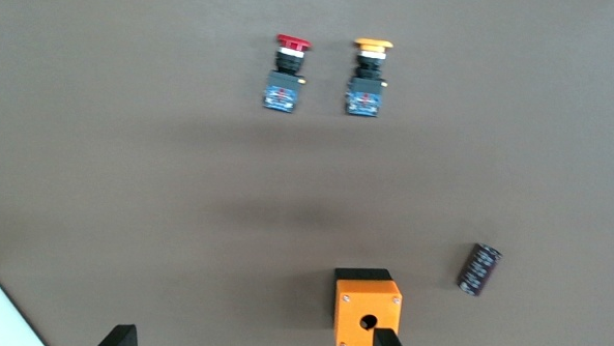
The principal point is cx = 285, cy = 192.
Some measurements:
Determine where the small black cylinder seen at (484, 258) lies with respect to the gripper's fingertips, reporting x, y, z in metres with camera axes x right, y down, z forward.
(0.259, 0.023, 0.335)

